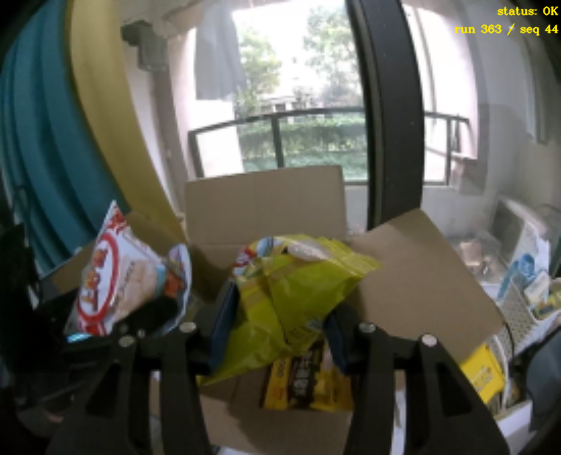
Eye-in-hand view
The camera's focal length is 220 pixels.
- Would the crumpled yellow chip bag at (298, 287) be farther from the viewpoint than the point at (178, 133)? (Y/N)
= N
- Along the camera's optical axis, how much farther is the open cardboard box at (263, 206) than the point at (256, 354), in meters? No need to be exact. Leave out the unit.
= 0.2
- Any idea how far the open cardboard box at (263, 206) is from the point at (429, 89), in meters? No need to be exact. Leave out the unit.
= 2.1
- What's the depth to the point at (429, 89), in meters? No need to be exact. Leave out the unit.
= 1.3
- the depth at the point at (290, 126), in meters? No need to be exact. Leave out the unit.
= 1.5
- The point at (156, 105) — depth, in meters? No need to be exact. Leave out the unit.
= 1.4
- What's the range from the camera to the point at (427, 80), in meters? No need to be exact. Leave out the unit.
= 1.2
